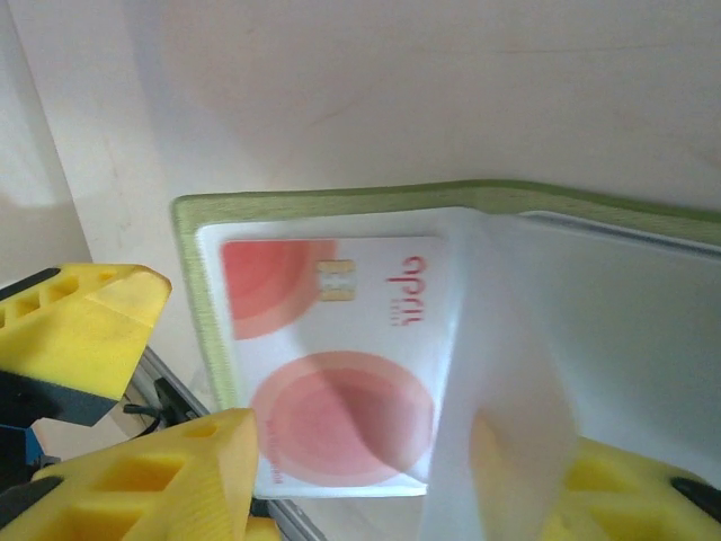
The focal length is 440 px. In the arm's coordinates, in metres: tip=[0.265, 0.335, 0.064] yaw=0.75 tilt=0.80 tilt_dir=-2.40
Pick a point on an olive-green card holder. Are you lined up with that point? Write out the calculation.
Olive-green card holder: at (205, 306)
Where the gripper would land if lowered vertically: (458, 360)
Gap right in the image ≈ -0.047 m
Gap up in the image ≈ 0.015 m
Image right, in the arm's axes = (cos(yaw), sin(yaw)) = (cos(0.75), sin(0.75)) = (0.732, 0.682)
Image up, in the arm's axes = (-sin(yaw), cos(yaw)) = (-0.682, 0.732)
Move = gap right · image right + gap up · image up = -0.047 · (0.732, 0.682) + 0.015 · (-0.682, 0.732) = (-0.045, -0.021) m
Target = tip + move = (0.265, 0.335) + (-0.045, -0.021) = (0.220, 0.314) m
Distance to move = √((-0.045)² + (-0.021)²) = 0.050 m
Lined up (within 0.02 m)? 0.050 ≥ 0.02, so no
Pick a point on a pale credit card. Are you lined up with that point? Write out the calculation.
Pale credit card: at (339, 361)
Where the gripper would land if lowered vertically: (458, 360)
Gap right in the image ≈ -0.023 m
Gap up in the image ≈ -0.003 m
Image right, in the arm's axes = (cos(yaw), sin(yaw)) = (cos(0.75), sin(0.75)) = (0.732, 0.682)
Image up, in the arm's axes = (-sin(yaw), cos(yaw)) = (-0.682, 0.732)
Move = gap right · image right + gap up · image up = -0.023 · (0.732, 0.682) + (-0.003) · (-0.682, 0.732) = (-0.015, -0.018) m
Target = tip + move = (0.265, 0.335) + (-0.015, -0.018) = (0.250, 0.317) m
Distance to move = √((-0.015)² + (-0.018)²) = 0.023 m
Lined up (within 0.02 m)? 0.023 ≥ 0.02, so no
